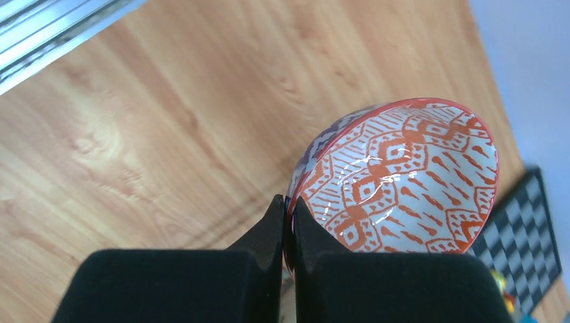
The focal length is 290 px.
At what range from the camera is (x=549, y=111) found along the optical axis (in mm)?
481

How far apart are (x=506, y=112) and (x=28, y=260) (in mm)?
719

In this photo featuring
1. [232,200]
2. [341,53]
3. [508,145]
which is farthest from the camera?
[508,145]

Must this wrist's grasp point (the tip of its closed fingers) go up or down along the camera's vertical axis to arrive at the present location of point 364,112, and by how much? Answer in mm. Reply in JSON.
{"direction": "up", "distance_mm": 42}

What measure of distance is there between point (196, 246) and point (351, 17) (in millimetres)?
333

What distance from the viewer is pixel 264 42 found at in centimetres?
32.2

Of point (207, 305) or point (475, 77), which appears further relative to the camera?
point (475, 77)

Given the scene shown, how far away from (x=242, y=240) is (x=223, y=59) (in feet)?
0.863

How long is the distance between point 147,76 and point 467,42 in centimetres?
47.3

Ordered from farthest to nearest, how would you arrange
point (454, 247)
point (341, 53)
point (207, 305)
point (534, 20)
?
point (534, 20), point (341, 53), point (454, 247), point (207, 305)

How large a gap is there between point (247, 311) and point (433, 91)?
48.4 centimetres

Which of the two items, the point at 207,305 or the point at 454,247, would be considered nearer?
the point at 207,305

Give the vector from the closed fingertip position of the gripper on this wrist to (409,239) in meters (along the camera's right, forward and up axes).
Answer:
(0.072, 0.025, -0.027)

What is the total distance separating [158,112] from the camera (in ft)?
0.942

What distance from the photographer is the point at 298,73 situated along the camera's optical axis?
0.345 metres

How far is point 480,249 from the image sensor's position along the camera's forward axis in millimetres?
527

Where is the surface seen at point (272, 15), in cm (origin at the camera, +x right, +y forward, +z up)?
(-2.0, 32.1, 16.6)

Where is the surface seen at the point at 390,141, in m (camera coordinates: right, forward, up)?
(0.057, 0.165, 0.013)

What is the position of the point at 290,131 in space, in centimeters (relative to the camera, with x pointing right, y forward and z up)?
(0.0, 35.1, 4.0)

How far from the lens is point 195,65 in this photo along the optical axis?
29.5 cm

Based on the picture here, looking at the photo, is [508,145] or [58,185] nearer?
[58,185]

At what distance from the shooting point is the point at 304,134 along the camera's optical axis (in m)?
0.361

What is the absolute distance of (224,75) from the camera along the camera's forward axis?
0.309 metres

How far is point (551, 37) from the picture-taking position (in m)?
0.410

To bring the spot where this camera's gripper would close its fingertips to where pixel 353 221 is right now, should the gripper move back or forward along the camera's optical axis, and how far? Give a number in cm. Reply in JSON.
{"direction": "forward", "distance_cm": 2.7}

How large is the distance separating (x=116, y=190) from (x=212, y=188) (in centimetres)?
9.2

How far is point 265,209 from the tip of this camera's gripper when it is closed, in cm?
20.9
